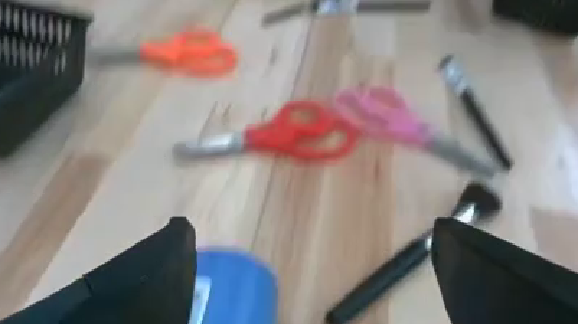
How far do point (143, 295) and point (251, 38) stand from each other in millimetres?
363

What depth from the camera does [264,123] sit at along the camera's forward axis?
33.2 cm

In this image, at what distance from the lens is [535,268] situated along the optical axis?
0.079 meters

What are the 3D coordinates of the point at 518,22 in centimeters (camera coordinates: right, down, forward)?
(23.4, -14.3, 47.6)

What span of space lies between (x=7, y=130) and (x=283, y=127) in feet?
0.557

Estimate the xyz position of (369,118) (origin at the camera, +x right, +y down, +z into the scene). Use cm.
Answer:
(5.9, -3.2, 34.4)

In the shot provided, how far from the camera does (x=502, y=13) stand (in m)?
0.476

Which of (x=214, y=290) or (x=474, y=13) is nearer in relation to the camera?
(x=214, y=290)

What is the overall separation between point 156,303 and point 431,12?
0.469 meters

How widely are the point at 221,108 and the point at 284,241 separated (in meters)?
0.122

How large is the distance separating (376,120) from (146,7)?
9.63 inches

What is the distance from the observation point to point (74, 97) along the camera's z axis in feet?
1.088

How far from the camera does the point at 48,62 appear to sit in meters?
0.280

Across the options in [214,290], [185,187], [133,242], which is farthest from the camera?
[185,187]

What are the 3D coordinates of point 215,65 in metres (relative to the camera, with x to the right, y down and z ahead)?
(-0.059, -0.078, 0.373)

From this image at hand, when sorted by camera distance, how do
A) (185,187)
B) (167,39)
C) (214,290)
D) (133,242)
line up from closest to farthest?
1. (214,290)
2. (133,242)
3. (185,187)
4. (167,39)

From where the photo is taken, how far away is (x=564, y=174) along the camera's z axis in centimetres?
32.5

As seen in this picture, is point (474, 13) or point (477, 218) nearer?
point (477, 218)

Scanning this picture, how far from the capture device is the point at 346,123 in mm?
339

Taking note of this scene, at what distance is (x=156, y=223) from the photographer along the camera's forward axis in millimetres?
262

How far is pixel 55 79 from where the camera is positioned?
0.295 metres

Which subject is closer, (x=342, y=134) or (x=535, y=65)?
(x=342, y=134)

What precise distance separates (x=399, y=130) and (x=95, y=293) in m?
0.291
